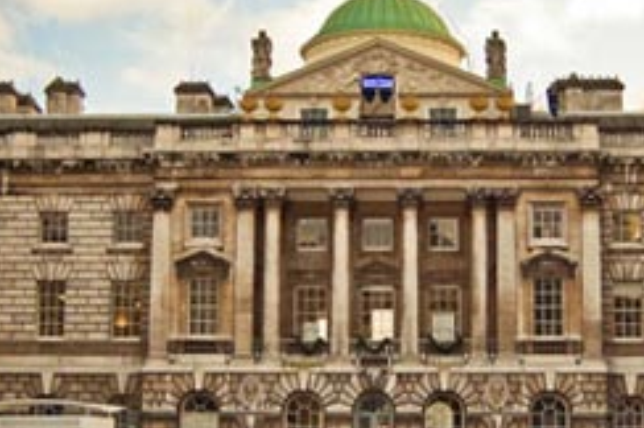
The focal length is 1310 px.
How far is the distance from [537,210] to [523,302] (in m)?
3.60

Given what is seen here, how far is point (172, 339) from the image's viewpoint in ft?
161

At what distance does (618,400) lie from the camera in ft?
159

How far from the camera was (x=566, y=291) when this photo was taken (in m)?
48.8

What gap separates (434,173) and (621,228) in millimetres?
7473

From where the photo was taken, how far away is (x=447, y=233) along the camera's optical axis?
50361 mm

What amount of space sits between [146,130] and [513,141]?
563 inches

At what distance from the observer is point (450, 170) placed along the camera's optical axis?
4969cm

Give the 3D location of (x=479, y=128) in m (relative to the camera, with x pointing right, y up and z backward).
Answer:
(5.97, 3.25, -49.79)

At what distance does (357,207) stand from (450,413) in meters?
8.62

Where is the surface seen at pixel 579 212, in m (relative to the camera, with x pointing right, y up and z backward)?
(9.72, 0.05, -49.28)

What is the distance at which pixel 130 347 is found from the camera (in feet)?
164

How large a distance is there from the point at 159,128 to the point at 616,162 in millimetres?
17447

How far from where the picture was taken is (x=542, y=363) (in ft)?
156

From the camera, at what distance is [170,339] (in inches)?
1937

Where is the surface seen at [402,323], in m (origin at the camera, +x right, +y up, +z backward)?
(3.02, -4.10, -48.99)

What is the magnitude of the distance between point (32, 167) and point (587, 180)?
69.6 feet

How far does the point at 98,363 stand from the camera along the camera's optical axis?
4995 centimetres
